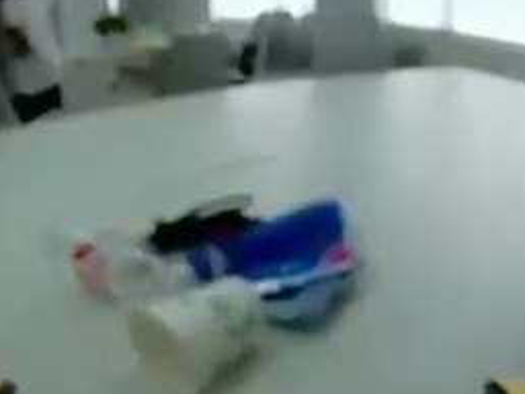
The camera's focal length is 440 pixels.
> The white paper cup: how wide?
I'd put it at 0.063 m.
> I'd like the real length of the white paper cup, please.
That's around 0.095 m.
